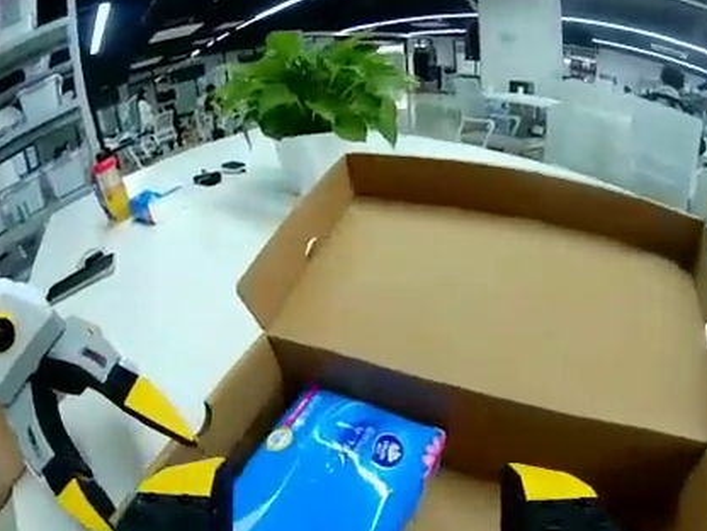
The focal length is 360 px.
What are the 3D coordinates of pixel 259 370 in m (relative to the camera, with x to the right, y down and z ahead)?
(-0.059, 0.064, 0.211)

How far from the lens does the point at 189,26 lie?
3.957 m

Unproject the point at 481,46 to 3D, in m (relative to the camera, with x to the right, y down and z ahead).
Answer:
(1.769, -3.132, 4.126)

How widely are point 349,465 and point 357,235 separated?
0.162m

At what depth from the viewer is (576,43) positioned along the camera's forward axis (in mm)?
3807

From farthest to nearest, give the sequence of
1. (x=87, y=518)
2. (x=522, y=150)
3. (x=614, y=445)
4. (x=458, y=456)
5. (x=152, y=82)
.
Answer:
(x=152, y=82), (x=522, y=150), (x=458, y=456), (x=614, y=445), (x=87, y=518)

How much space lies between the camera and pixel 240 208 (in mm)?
695

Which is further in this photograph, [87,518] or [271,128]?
[271,128]

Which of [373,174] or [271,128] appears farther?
[271,128]

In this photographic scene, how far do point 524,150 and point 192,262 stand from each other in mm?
3231

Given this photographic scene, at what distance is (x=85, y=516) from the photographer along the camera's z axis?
106 millimetres

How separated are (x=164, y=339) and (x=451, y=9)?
5607mm

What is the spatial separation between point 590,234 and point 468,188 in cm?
10.1

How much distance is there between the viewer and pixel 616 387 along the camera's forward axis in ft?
0.480

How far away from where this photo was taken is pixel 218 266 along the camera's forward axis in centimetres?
49.2

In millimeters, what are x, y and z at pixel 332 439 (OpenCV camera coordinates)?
(-12, 96, 181)

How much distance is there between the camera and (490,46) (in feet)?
13.325

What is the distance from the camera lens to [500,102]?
2.952 meters

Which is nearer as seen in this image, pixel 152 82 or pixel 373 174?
pixel 373 174

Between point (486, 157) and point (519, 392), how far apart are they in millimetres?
858

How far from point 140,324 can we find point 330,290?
302mm

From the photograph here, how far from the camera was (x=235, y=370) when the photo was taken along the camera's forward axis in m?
0.194

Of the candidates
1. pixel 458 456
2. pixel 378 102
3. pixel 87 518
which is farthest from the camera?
pixel 378 102
